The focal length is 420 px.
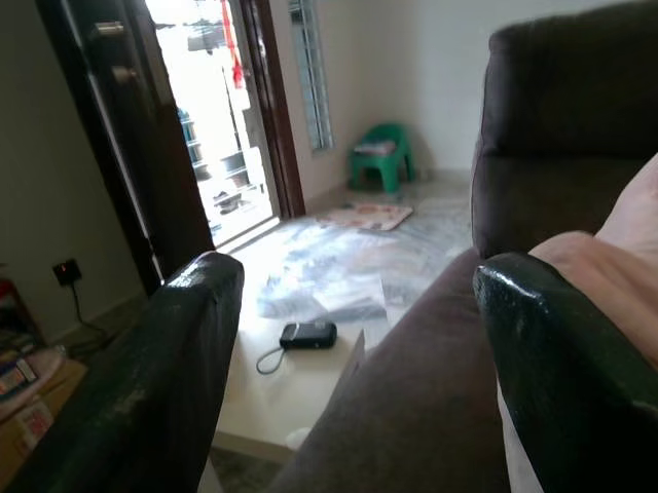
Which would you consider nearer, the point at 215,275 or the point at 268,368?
the point at 215,275

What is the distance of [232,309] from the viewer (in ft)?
0.302

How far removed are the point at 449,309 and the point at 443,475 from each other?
10.73 inches

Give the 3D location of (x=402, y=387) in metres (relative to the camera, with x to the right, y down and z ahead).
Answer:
(0.076, 0.157, 0.465)

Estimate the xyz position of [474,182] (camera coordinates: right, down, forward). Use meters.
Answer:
(0.263, -0.121, 0.781)

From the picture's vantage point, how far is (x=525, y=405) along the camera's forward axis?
7.8 cm

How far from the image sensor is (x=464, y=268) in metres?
0.736

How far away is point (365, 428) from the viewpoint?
0.419 meters

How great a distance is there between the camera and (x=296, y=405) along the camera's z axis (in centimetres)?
79.8

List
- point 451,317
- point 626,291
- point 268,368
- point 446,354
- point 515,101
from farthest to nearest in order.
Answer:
point 268,368 → point 515,101 → point 451,317 → point 446,354 → point 626,291

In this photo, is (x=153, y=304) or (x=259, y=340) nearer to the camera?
(x=153, y=304)

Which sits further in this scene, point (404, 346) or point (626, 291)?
point (404, 346)

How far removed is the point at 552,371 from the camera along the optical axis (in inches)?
2.69

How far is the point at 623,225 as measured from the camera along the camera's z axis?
0.370 meters

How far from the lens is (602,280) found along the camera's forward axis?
219mm

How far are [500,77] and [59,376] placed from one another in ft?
3.369

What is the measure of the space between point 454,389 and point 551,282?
41.7 centimetres

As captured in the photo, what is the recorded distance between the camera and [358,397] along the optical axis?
0.468m

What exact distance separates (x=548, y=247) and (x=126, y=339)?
0.238 meters

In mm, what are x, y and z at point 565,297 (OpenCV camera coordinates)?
(40, 9, 73)

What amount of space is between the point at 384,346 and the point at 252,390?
1.311 feet

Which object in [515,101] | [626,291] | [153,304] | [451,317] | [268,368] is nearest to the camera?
[153,304]

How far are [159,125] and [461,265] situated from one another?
27.10 inches
